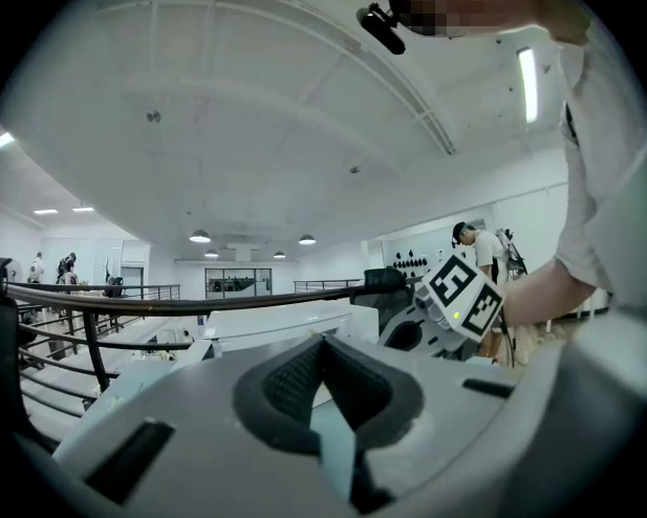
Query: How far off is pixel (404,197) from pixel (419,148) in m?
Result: 1.18
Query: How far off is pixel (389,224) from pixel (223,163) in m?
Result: 4.06
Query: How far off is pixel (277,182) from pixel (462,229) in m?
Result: 3.70
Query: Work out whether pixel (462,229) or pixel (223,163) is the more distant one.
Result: pixel (223,163)
